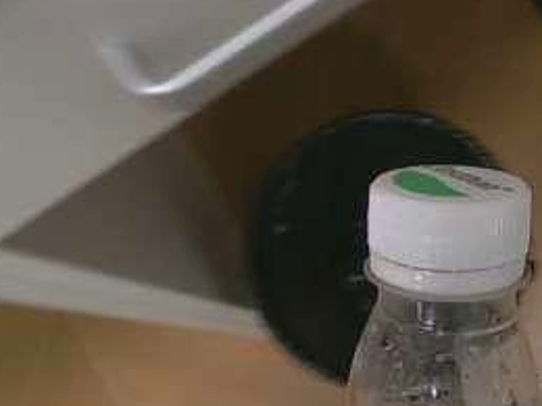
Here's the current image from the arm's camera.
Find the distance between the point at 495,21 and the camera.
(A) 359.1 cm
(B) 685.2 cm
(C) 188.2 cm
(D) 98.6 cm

(D) 98.6 cm

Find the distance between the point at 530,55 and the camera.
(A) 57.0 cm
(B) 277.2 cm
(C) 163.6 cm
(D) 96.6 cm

(D) 96.6 cm

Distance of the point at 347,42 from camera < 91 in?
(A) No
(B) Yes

(B) Yes

